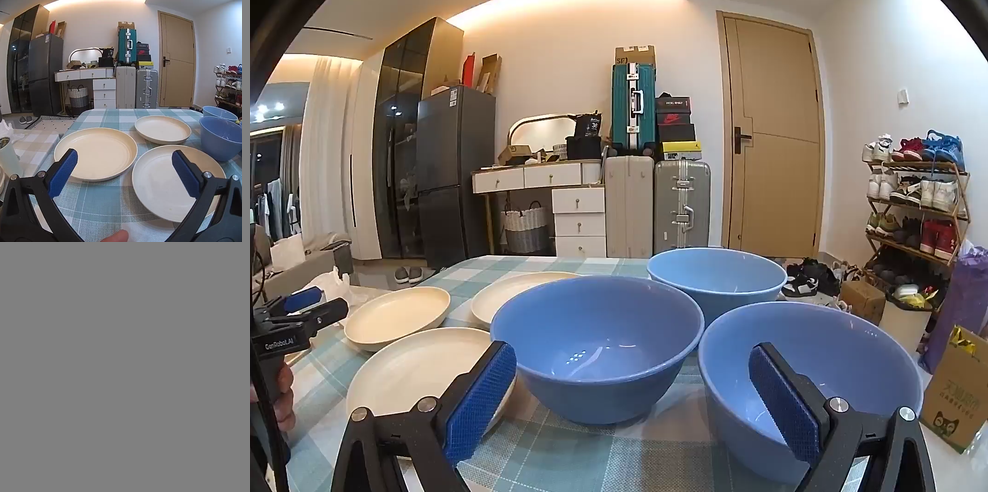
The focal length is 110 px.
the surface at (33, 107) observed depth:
7 feet
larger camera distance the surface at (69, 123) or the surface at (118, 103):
the surface at (118, 103)
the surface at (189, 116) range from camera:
2 feet
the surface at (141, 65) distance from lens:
6 feet
